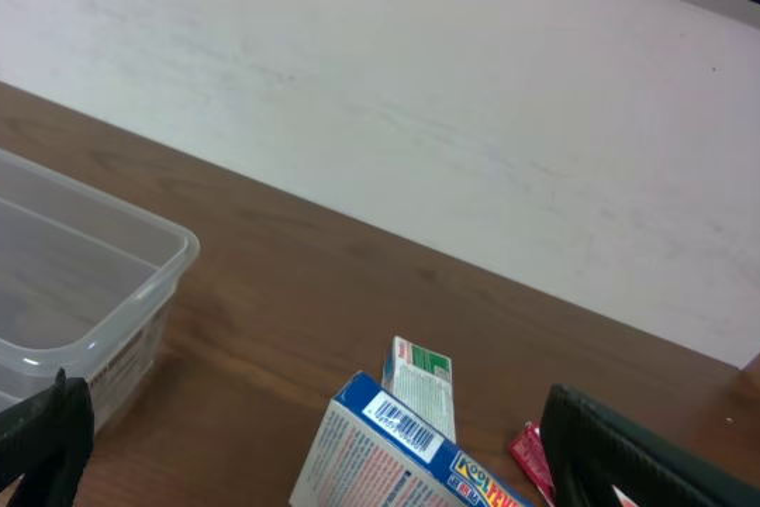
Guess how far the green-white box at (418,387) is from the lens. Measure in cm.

34

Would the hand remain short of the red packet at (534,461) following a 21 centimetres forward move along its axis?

no

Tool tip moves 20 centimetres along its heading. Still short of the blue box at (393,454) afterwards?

no

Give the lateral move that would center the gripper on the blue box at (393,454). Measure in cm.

right: 3

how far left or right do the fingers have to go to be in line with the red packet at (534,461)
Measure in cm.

right: 16

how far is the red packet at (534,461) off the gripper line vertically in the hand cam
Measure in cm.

down: 20

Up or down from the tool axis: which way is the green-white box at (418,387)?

down

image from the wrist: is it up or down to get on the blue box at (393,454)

down

